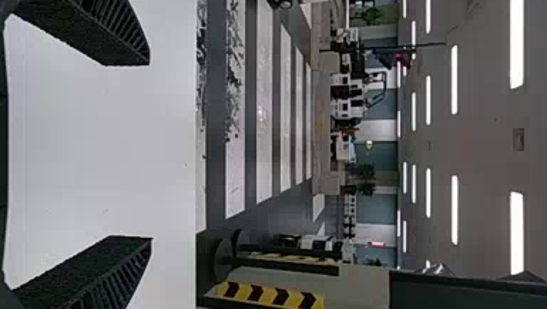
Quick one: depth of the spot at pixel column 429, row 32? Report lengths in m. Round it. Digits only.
7.57
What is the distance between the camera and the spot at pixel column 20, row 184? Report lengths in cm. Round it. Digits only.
28
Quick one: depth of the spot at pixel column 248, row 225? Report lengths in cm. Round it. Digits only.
296
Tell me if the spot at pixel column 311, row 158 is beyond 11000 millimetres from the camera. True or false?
false
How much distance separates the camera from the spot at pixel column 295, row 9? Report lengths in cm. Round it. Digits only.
490
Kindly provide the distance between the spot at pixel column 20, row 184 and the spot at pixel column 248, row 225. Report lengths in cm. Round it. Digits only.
275
